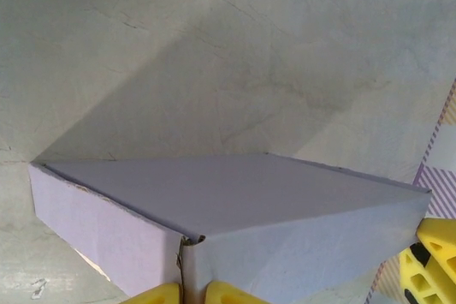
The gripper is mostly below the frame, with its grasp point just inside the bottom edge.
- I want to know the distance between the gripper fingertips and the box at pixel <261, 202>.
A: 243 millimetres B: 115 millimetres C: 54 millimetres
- C
